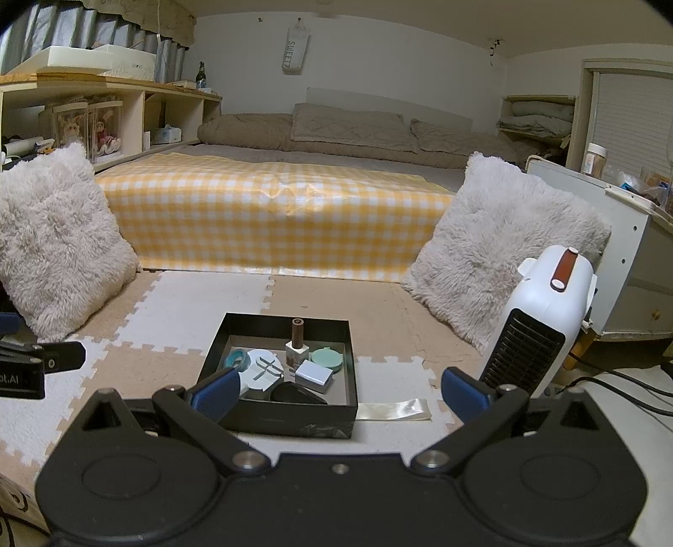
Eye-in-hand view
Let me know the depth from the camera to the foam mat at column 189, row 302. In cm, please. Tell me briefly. Around 59.4 cm.
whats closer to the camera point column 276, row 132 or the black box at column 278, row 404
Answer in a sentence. Pretty sure it's the black box at column 278, row 404.
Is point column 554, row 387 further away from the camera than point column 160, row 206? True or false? False
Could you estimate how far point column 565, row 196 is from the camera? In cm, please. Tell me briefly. 44.9 cm or so.
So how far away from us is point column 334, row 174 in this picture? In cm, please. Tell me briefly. Approximately 79.4 cm.
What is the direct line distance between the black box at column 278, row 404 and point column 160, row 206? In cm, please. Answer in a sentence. That's roughly 53.6 cm.
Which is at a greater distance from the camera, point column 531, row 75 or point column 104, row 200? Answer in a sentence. The more distant is point column 531, row 75.
